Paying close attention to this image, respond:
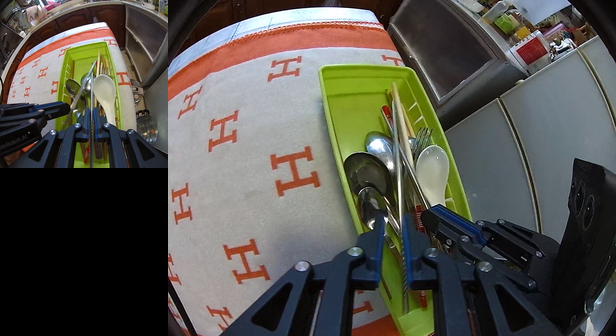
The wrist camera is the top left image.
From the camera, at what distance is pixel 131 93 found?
15.5cm

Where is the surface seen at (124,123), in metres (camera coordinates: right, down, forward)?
(0.081, 0.080, 0.130)

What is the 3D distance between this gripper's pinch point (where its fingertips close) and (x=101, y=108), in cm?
2.7

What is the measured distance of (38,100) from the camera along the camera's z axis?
8.97 inches

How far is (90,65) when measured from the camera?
21.6 cm

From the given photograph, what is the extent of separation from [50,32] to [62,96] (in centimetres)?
93.0

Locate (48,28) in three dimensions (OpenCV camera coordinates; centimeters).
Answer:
(-42.3, -63.9, 68.4)

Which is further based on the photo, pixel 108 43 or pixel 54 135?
pixel 108 43

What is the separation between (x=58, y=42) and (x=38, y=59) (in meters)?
0.132

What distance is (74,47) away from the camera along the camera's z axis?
0.205 metres

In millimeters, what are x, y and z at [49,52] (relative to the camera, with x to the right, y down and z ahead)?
(-168, -151, 333)

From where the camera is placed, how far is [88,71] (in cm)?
20.9

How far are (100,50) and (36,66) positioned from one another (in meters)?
0.298

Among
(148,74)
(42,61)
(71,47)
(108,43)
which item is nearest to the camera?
(108,43)

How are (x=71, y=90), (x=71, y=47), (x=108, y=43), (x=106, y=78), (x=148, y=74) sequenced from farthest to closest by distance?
(x=148, y=74), (x=71, y=47), (x=108, y=43), (x=71, y=90), (x=106, y=78)

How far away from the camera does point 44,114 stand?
0.080m

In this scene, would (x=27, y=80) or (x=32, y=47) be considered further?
(x=32, y=47)

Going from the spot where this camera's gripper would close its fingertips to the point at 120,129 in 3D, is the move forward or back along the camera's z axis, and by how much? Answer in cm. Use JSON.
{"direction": "back", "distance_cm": 3.4}

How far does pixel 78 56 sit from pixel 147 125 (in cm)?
67.3

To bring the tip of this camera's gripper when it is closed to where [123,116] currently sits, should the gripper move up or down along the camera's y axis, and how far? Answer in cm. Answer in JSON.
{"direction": "down", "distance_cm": 2.2}

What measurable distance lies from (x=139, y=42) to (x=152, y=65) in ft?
0.744

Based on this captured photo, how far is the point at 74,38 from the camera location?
31.8cm

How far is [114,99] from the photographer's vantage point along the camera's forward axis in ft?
0.431

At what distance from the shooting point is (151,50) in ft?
1.175

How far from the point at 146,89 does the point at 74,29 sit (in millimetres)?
832

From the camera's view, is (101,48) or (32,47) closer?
(101,48)

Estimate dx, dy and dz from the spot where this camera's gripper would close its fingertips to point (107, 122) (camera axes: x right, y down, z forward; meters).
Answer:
(0.029, 0.024, 0.000)
